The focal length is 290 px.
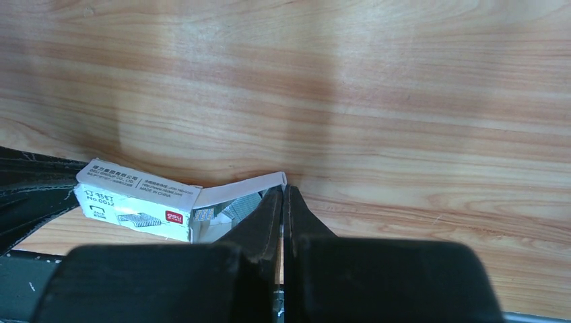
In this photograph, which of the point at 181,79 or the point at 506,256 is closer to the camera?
the point at 181,79

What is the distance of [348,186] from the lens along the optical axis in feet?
0.485

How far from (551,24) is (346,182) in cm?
10.2

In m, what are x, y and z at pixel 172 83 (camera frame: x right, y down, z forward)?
(-0.050, -0.035, 0.130)

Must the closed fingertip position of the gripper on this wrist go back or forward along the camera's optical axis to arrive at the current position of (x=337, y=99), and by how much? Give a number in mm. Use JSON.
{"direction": "back", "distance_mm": 21}

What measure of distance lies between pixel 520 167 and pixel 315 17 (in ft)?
0.393

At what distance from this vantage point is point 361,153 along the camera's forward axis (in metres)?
0.139

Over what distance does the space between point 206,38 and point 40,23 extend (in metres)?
0.072

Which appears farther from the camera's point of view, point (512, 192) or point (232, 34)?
point (512, 192)

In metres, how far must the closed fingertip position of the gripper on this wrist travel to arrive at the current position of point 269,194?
0.019

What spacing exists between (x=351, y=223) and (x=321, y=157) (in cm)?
4.3

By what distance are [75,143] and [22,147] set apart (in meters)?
0.030

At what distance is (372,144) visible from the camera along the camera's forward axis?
0.449 feet

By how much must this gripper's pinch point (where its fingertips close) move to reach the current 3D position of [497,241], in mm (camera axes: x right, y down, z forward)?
(125, 27, 8)

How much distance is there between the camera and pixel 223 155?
0.475ft

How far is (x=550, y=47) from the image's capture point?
11.4 cm

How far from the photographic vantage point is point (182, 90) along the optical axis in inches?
5.16

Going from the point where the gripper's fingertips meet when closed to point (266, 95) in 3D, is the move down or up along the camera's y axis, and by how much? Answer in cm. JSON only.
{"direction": "up", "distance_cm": 4.7}

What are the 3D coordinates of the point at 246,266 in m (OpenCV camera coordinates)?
(-0.005, 0.015, 0.041)

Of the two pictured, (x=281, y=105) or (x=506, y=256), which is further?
(x=506, y=256)

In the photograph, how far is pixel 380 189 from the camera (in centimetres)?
14.7

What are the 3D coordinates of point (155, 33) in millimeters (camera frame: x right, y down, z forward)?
(-54, -53, 121)

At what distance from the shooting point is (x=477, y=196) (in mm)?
146

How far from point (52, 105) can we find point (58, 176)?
0.041m

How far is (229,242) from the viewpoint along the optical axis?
0.078m
